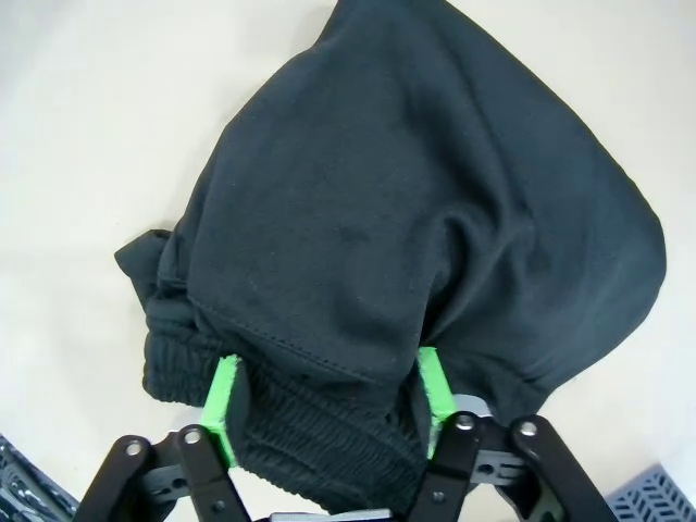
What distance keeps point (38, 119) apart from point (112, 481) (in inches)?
6.29

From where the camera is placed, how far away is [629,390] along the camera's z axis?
0.21 meters

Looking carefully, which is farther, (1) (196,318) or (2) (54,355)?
(2) (54,355)

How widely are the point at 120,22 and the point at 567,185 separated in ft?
0.61

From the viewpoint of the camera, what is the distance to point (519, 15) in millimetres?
129

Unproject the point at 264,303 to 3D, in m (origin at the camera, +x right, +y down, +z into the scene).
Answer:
(-0.025, 0.011, 0.119)

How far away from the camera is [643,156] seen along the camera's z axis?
0.15 metres

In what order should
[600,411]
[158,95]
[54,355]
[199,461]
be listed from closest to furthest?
[199,461]
[158,95]
[54,355]
[600,411]

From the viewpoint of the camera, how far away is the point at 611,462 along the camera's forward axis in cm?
24.8

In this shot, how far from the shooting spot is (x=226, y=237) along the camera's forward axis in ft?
0.39

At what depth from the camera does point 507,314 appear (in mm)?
131

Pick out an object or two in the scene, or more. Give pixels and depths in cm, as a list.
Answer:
- black garment (434, 208): 11.7 cm

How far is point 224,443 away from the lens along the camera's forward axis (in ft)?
0.31

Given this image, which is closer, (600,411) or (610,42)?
(610,42)

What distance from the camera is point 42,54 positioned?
0.12 m

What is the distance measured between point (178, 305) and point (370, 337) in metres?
0.07

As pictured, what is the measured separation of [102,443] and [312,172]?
233 mm

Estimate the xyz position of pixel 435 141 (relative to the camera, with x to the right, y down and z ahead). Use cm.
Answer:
(2.7, -3.9, 11.6)
